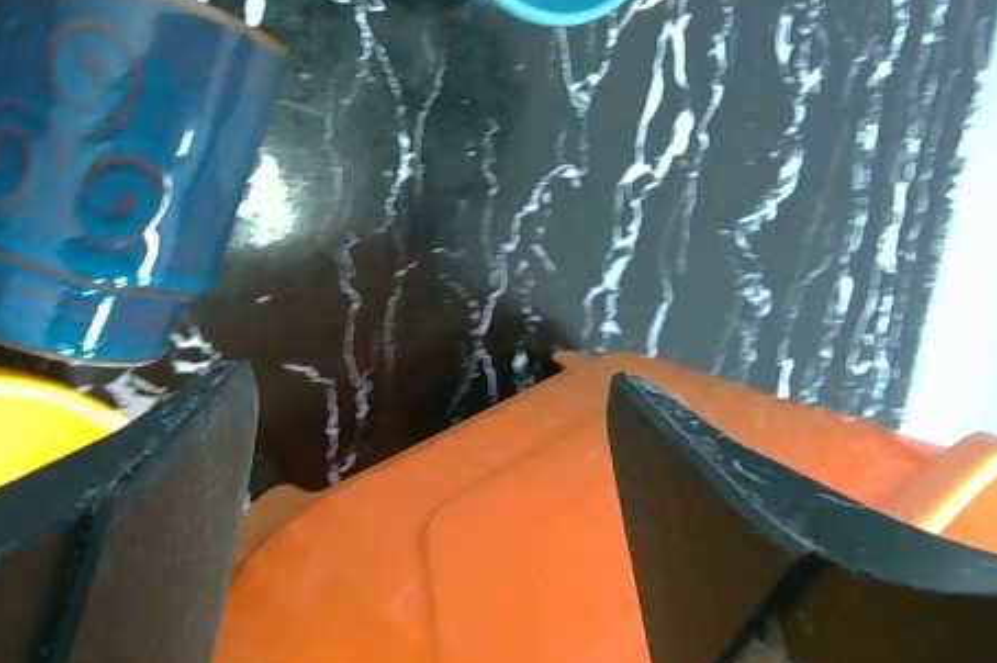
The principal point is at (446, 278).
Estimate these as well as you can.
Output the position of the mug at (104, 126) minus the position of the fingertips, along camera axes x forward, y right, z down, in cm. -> 2.0, -6.6, -4.9
